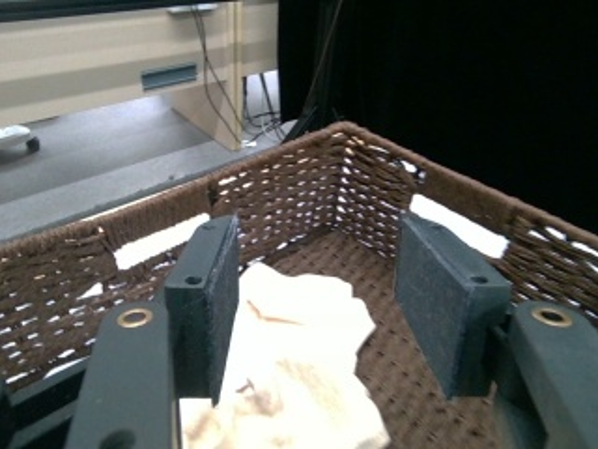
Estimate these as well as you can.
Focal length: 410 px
- camera range to the pale cloths at (292, 373): 27 cm.
- the surface at (275, 382) compared to the surface at (520, 96), nearer: The surface at (275, 382).
- larger camera distance the surface at (182, 66) or the surface at (305, 266): The surface at (182, 66).
- the surface at (146, 210)/the surface at (527, 23) closer to camera: The surface at (146, 210).
